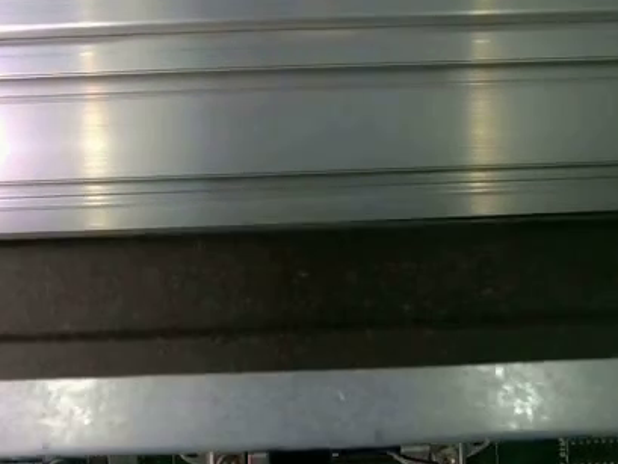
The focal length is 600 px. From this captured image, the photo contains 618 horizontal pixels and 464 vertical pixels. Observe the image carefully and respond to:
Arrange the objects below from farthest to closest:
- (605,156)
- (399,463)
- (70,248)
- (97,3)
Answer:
(605,156)
(97,3)
(399,463)
(70,248)

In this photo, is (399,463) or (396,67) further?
(396,67)

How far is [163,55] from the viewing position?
22.3 centimetres

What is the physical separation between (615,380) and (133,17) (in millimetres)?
213

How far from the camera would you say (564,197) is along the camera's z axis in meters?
0.245

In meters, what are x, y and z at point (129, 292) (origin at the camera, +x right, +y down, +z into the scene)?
(-0.015, 0.005, 0.049)

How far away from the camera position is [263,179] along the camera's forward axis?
23.7 centimetres

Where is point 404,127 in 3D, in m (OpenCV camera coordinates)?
(0.037, -0.041, 0.239)

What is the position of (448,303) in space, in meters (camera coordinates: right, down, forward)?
(0.011, 0.006, 0.052)

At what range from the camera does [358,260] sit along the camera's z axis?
5.0 centimetres

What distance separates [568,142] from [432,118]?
5.4cm

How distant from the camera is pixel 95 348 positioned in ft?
0.163

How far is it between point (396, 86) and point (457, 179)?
0.044 m

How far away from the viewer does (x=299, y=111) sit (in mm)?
233

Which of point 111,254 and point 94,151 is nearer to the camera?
point 111,254

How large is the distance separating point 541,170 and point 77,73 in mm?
185

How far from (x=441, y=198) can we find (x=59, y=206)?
0.499 feet

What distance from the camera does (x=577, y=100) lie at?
24.1cm

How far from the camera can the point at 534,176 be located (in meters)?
0.243

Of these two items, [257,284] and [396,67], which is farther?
[396,67]

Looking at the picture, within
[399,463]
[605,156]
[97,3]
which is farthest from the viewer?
[605,156]

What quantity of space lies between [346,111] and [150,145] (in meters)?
0.078

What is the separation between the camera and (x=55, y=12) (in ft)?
0.715
